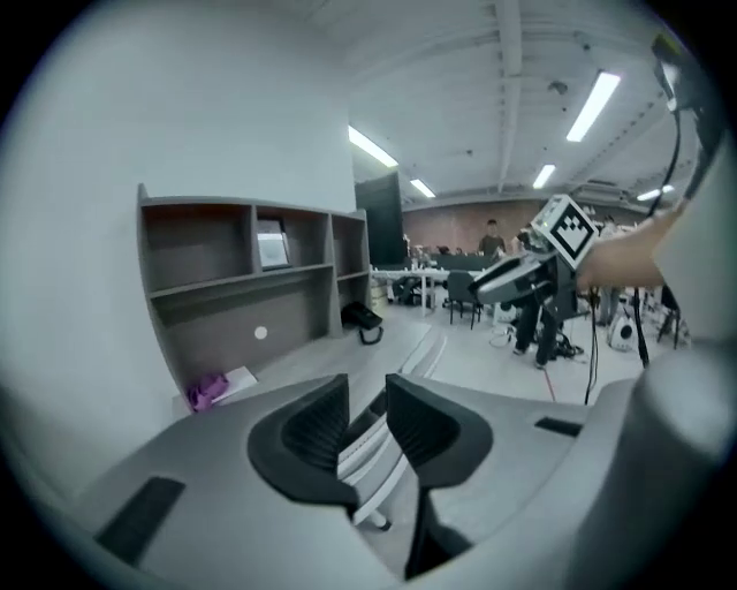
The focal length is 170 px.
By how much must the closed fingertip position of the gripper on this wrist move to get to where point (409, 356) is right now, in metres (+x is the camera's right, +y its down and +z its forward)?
(0.159, 0.187, 0.495)

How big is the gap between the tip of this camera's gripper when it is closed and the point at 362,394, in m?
0.398

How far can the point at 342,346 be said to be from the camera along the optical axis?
27.78 inches

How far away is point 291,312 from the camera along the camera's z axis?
69.7cm

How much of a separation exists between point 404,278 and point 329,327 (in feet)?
9.760

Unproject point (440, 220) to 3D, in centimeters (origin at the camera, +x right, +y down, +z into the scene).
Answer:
(228.9, -213.5, 473.6)

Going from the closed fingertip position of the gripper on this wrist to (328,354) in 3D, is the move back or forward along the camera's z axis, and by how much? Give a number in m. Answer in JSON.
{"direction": "forward", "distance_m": 0.541}

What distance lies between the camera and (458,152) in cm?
238.4

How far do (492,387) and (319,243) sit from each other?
164.7cm

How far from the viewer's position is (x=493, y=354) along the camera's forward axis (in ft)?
5.051

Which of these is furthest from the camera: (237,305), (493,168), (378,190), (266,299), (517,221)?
(517,221)

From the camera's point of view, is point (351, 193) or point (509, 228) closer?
point (351, 193)

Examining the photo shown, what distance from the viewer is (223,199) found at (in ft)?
1.189

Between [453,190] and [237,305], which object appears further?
[453,190]

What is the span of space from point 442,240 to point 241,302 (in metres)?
5.377

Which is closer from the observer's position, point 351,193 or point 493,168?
point 351,193

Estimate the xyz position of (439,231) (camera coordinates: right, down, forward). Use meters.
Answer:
(2.264, -1.832, 4.820)

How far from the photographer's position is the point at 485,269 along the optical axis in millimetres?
2058

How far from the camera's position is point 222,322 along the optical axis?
0.477 m

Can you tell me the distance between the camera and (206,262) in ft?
1.388

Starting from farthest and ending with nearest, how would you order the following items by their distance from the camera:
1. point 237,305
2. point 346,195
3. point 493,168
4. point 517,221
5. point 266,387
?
point 517,221
point 493,168
point 346,195
point 237,305
point 266,387

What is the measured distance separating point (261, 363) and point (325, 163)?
0.973m

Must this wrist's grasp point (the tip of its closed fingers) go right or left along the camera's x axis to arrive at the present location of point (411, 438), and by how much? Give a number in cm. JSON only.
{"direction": "right", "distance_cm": 2.1}

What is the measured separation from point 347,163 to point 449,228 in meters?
4.740

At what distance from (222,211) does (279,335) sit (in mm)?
494

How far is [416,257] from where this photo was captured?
283.1cm

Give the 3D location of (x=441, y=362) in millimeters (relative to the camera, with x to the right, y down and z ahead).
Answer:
(774, 707, 1575)
